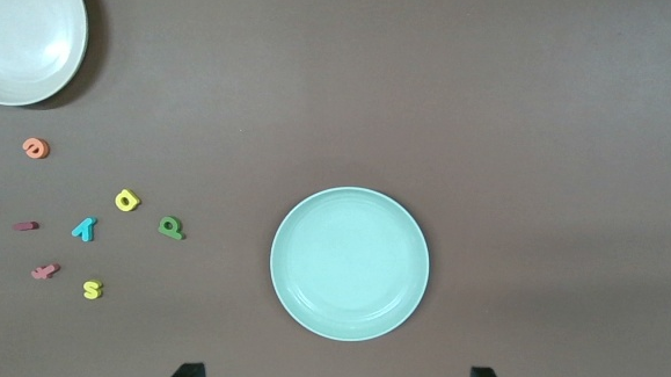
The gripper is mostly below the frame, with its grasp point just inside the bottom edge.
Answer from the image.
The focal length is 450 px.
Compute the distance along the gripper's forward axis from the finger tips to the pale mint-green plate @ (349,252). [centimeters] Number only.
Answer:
41.3
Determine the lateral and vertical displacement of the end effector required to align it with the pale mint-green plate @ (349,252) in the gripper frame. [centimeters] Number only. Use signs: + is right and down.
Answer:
[-1.4, 3.9]
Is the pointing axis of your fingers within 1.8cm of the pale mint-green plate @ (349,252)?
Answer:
no
